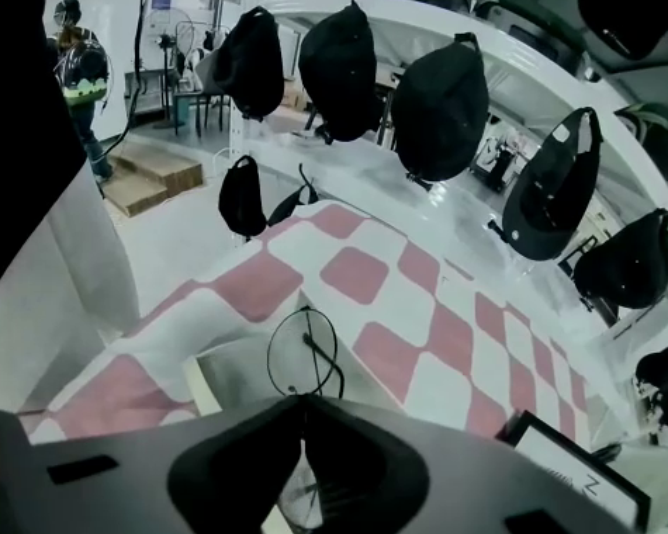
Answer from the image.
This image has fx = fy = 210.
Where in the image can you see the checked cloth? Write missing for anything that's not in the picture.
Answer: (x=352, y=274)
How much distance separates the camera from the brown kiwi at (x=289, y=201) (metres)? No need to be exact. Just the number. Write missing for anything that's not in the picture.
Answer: missing
